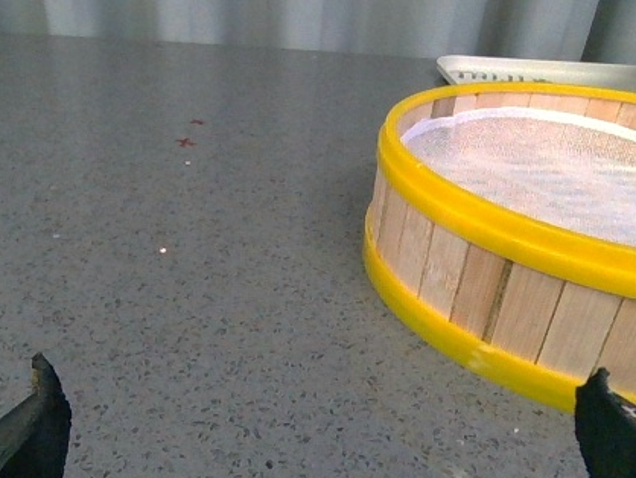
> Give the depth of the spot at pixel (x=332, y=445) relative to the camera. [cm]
20.3
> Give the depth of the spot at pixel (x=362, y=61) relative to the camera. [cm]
71.6
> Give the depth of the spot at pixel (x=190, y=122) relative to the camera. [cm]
48.3
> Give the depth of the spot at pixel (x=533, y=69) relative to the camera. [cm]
70.5
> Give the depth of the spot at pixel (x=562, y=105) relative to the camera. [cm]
39.0
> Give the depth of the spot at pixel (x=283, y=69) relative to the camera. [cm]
66.5
